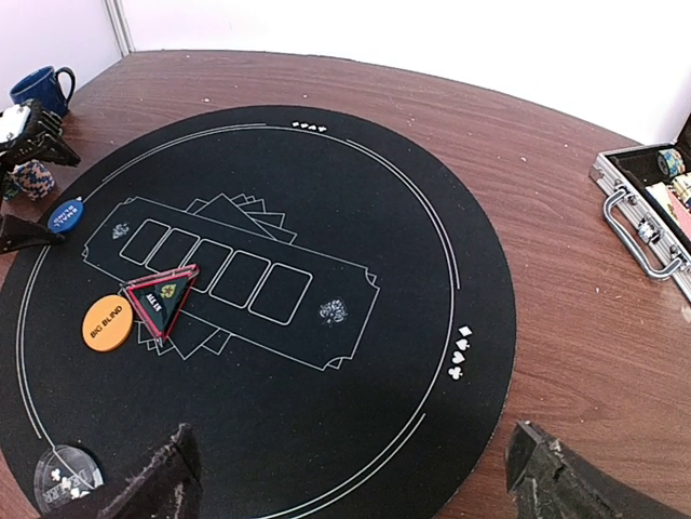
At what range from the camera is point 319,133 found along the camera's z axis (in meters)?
0.39

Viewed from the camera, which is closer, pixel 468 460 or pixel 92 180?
pixel 468 460

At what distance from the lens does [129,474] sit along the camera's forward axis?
6.2 centimetres

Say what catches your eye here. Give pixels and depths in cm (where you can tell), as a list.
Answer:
- red triangle marker (160, 295): 25.7 cm
- orange disc (107, 322): 24.0 cm
- blue mug (39, 84)

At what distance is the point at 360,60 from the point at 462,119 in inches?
8.95

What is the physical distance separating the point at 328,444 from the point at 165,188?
0.934ft

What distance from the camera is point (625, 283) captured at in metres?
0.27

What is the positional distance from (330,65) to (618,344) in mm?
509

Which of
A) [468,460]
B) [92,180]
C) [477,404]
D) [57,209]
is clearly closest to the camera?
[468,460]

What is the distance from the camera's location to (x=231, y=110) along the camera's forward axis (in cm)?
42.0

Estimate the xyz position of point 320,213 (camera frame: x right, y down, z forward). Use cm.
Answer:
(-2.6, -3.7, 31.1)

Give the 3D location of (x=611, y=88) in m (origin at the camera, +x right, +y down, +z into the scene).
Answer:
(0.380, -0.245, 0.401)

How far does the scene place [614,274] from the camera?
0.910ft

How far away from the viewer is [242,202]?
32.0 cm

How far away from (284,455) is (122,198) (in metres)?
0.30

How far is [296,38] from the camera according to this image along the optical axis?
1.766 ft

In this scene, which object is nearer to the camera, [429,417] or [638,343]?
[429,417]

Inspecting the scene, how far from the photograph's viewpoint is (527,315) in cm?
25.5
